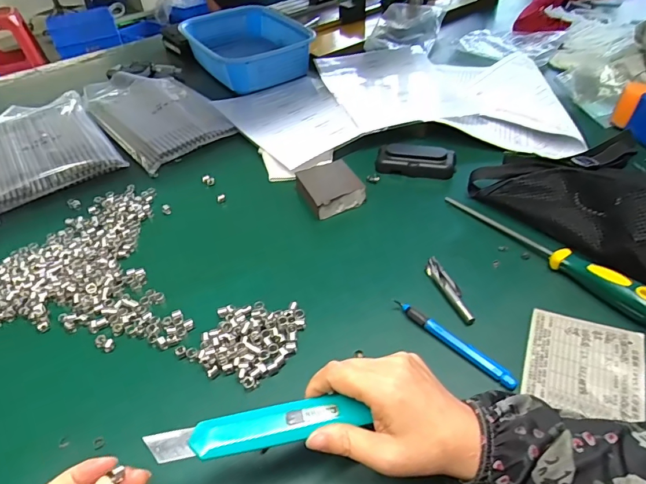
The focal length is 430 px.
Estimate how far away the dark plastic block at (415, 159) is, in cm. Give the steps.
Opposite edges: (377, 156), (456, 165)
True size ~ 10.8 cm
Apparent size = sqrt((456 - 377)**2 + (165 - 156)**2) = 80 px
Depth = focal length * true size / apparent size = 430 * 10.8 / 80 = 58.0 cm
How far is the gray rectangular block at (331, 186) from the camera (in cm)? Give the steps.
Opposite edges: (303, 198), (359, 177)
True size ~ 7.7 cm
Apparent size = sqrt((359 - 303)**2 + (198 - 177)**2) = 60 px
Depth = focal length * true size / apparent size = 430 * 7.7 / 60 = 55.2 cm
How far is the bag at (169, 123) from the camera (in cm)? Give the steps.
Opposite edges: (84, 87), (236, 131)
True size ~ 27.9 cm
Apparent size = sqrt((236 - 84)**2 + (131 - 87)**2) = 158 px
Depth = focal length * true size / apparent size = 430 * 27.9 / 158 = 75.9 cm
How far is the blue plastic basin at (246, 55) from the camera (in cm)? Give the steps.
Opposite edges: (197, 62), (314, 31)
True size ~ 25.1 cm
Apparent size = sqrt((314 - 197)**2 + (62 - 31)**2) = 121 px
Depth = focal length * true size / apparent size = 430 * 25.1 / 121 = 89.2 cm
